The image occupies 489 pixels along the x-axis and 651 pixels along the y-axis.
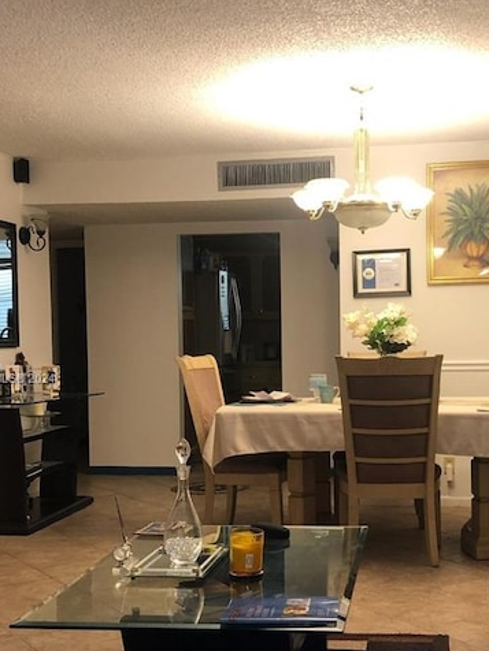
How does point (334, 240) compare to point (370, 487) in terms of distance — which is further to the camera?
point (334, 240)

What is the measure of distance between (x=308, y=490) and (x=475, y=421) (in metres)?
1.00

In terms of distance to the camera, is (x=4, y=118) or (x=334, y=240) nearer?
(x=4, y=118)

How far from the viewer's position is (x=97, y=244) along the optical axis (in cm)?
698

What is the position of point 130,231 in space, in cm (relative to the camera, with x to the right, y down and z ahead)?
(-93, -77, 693)

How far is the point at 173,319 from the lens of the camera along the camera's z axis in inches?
269

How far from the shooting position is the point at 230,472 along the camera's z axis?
441 cm

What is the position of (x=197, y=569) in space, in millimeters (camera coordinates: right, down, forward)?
(-133, 699, 2309)

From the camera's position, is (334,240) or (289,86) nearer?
(289,86)

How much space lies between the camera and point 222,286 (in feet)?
24.2

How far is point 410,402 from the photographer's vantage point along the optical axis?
12.5 feet

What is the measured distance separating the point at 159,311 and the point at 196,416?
240cm

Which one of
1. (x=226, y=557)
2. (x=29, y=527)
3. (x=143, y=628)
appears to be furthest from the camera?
(x=29, y=527)

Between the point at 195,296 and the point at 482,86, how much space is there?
3.56 meters

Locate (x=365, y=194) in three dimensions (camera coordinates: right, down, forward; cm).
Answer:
(64, -69, 435)

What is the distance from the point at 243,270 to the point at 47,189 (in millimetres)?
2050

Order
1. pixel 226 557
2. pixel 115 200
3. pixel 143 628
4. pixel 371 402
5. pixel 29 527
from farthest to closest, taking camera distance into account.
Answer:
1. pixel 115 200
2. pixel 29 527
3. pixel 371 402
4. pixel 226 557
5. pixel 143 628

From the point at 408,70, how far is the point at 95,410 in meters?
4.13

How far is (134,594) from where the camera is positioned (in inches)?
85.4

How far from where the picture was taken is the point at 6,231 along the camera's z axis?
576 cm

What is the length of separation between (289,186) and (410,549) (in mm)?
2647

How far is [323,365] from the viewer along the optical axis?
6.67m

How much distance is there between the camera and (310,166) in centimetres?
561
